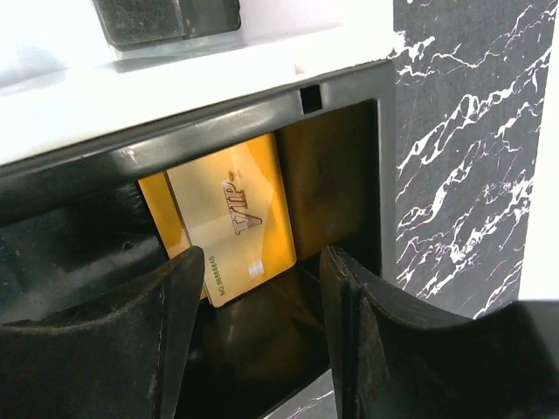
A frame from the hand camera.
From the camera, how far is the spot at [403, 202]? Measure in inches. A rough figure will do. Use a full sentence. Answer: Seen from the camera, the spot at [403, 202] lies at a depth of 10 inches.
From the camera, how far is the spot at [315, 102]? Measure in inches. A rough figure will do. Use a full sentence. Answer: Seen from the camera, the spot at [315, 102] lies at a depth of 4 inches.
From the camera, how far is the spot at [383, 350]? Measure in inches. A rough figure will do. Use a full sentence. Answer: Seen from the camera, the spot at [383, 350] lies at a depth of 3 inches.
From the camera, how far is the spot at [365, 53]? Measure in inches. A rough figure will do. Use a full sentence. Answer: Seen from the camera, the spot at [365, 53] lies at a depth of 4 inches.
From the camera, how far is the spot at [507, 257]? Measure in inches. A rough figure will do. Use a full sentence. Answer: Seen from the camera, the spot at [507, 257] lies at a depth of 16 inches.
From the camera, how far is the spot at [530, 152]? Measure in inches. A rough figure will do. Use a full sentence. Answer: Seen from the camera, the spot at [530, 152] lies at a depth of 14 inches.
